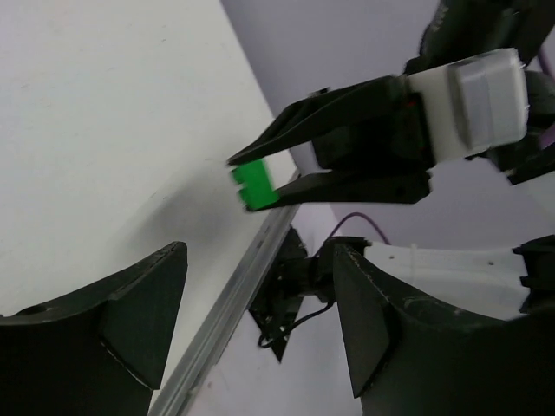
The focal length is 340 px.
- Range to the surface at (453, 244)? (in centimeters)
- Depth: 75.9 centimeters.
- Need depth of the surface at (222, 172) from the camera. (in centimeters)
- That's 49.1 centimeters.
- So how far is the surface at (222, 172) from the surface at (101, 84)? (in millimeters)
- That's roughly 193 millimeters.
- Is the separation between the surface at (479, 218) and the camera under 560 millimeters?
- nope
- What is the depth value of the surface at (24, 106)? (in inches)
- The surface at (24, 106) sits about 11.0 inches away.
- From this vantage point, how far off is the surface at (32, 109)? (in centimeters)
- Roughly 28.3 centimeters.
